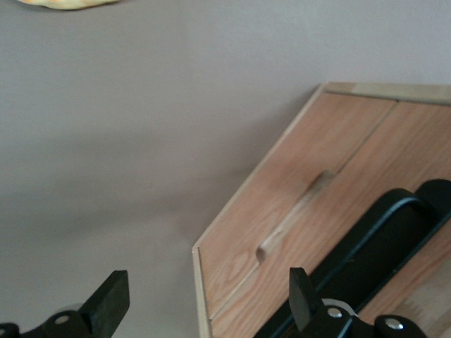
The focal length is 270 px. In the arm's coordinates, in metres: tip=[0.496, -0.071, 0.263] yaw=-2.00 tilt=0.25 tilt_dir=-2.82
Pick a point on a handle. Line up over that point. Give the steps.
Handle: pixel (384, 243)
Spot straight below the gripper: (188, 155)
Error right in the image ~ 0.117 m
Error up in the image ~ -0.001 m
Image right, in the arm's axes = (cos(yaw), sin(yaw)) = (cos(-2.00), sin(-2.00)) = (-0.416, -0.909)
Image up, in the arm's axes = (-sin(yaw), cos(yaw)) = (0.909, -0.416)
Move = error right * image right + error up * image up = 0.117 * (-0.416, -0.909) + (-0.001) * (0.909, -0.416) = (-0.050, -0.106) m
Goal = tip + move = (0.496, -0.071) + (-0.050, -0.106) = (0.446, -0.177) m
Distance to move = sqrt((-0.050)**2 + (-0.106)**2) = 0.117 m
Lined up before the move (within 0.02 m)? 0.117 >= 0.02, so no
